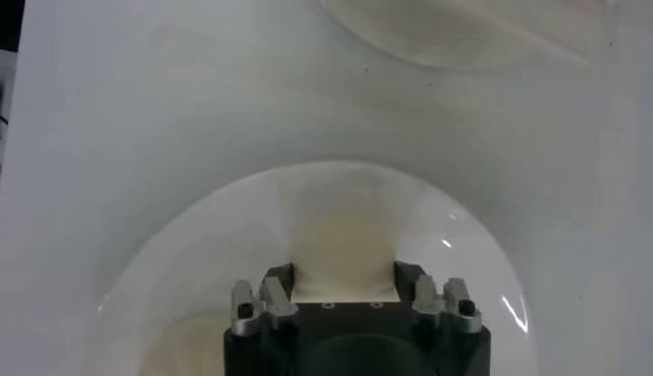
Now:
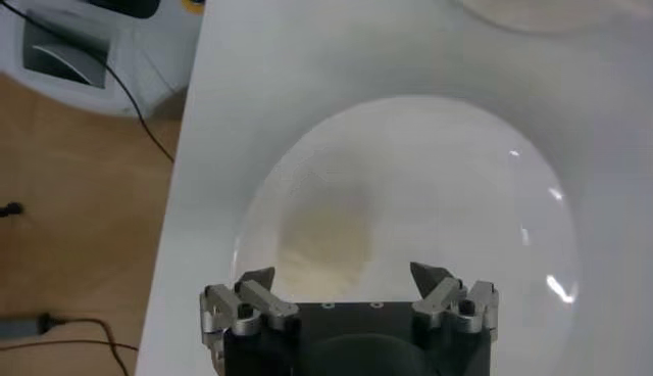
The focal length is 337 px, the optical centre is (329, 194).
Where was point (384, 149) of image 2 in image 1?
[276, 234]
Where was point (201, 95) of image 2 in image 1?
[19, 183]
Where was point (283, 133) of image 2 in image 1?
[142, 222]
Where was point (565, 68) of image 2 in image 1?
[498, 108]
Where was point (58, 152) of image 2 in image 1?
out of view
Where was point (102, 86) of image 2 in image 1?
out of view
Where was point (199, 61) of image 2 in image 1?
[11, 137]
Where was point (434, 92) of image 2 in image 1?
[341, 150]
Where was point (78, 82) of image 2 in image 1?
out of view
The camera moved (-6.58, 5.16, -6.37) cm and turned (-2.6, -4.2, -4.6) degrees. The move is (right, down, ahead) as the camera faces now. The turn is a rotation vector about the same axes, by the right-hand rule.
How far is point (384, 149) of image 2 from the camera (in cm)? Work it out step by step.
Match in image 1: (276, 234)
Lens distortion: small
With the camera's turn undone = (276, 234) rotated by (2.6, 4.2, 4.6) degrees = (299, 215)
Disparity in x = 299 - 384 = -85 px
Pixels from centre = 299 - 329 = -30 px
Depth = (focal length * move right - pixels from centre * move ahead) / disparity = (337 * (-6.58) - (-30) * (-6.37)) / (-85) = (-2217.46 - 191.1) / (-85) = -2408.56 / (-85) = 28.3 cm
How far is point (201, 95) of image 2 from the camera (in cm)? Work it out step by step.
Match in image 1: (19, 183)
Lens distortion: small
With the camera's turn undone = (19, 183) rotated by (2.6, 4.2, 4.6) degrees = (63, 146)
Disparity in x = 63 - 201 = -138 px
Pixels from centre = 63 - 329 = -266 px
Depth = (focal length * move right - pixels from centre * move ahead) / disparity = (337 * (-6.58) - (-266) * (-6.37)) / (-138) = (-2217.46 - 1694.42) / (-138) = -3911.88 / (-138) = 28.3 cm
